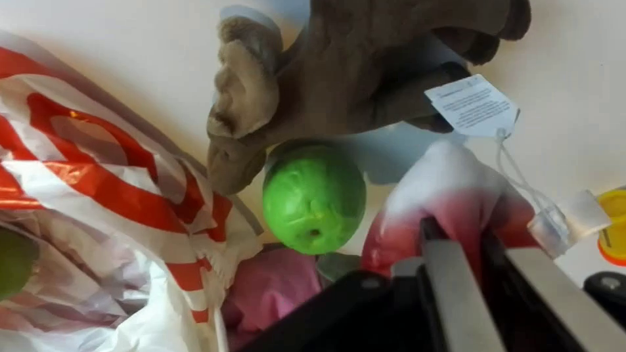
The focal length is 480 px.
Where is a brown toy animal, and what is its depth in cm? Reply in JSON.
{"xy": [325, 93], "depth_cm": 27.9}
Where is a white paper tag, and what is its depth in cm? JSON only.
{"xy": [477, 110], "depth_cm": 31.9}
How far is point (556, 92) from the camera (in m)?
0.350
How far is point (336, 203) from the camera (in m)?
0.327
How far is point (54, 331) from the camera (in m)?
0.479
